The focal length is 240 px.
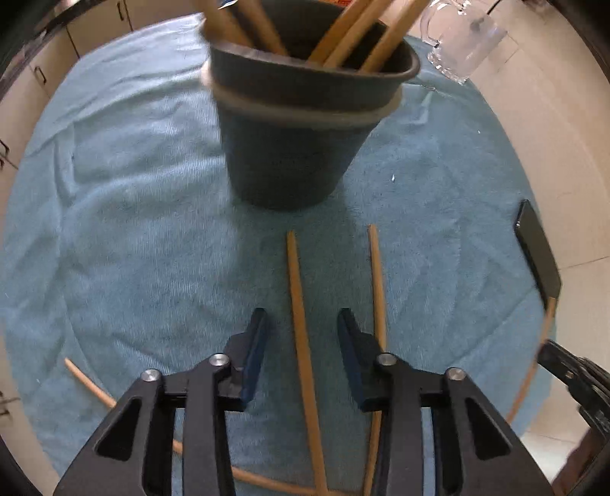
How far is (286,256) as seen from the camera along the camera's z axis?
5.39 inches

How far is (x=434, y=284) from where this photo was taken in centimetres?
15.2

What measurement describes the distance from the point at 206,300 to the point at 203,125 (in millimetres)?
126

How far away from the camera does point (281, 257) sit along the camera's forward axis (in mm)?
136

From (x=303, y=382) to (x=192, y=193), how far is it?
5.23 inches

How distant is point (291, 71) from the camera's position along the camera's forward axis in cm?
4.6

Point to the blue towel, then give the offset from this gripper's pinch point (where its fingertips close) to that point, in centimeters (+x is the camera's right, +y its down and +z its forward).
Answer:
(134,191), offset (-11.6, -7.8, -0.4)

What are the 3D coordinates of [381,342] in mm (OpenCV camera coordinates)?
(48, 54, 132)

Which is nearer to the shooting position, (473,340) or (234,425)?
(234,425)

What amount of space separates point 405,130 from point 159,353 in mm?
257

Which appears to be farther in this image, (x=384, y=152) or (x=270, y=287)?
(x=384, y=152)

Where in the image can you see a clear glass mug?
[461,42]

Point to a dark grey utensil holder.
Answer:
(290, 134)

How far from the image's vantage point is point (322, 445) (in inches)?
4.52

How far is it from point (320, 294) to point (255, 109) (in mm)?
104

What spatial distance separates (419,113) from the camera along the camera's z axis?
0.626ft

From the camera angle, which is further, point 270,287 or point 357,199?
point 357,199

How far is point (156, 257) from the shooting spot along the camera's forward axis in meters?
0.122

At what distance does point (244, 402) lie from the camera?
6.6 centimetres

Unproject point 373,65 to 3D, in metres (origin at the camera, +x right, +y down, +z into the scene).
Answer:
(0.028, -0.075, 0.067)
